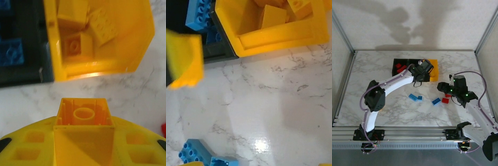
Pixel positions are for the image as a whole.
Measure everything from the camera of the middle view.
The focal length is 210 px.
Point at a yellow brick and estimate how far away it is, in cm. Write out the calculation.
Pixel: (182, 59)
Edge pixels: (180, 34), (186, 85)
Span in the image = sqrt((186 - 180)^2 + (85 - 34)^2) = 51 px
Actual span: about 3.9 cm
Depth = focal length * actual span / span in the image = 210 * 3.9 / 51 = 16.1 cm
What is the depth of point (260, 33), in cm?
25.0
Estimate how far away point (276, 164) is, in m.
0.250
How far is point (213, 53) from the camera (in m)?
0.300
